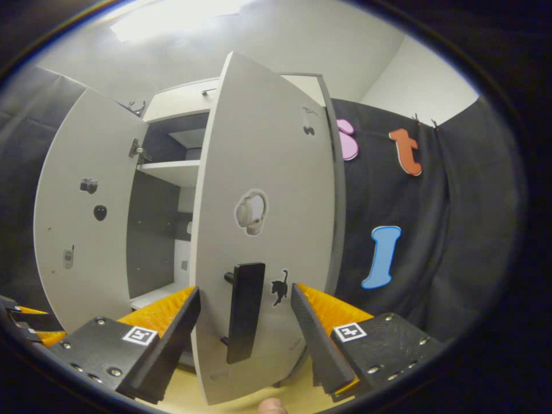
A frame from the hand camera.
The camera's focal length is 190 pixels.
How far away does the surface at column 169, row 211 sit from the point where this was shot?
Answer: From the lens, the surface at column 169, row 211 is about 0.586 m away.
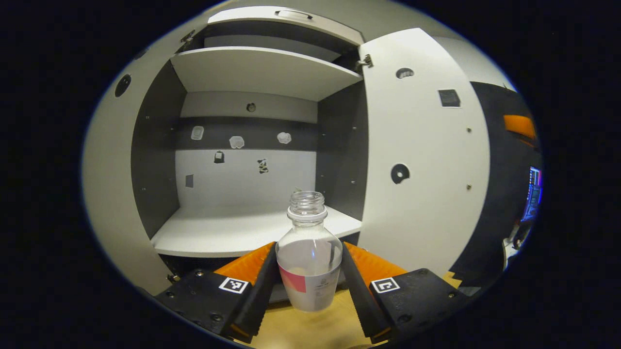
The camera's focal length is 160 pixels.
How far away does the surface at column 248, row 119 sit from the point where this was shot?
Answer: From the lens, the surface at column 248, row 119 is about 0.427 m away.
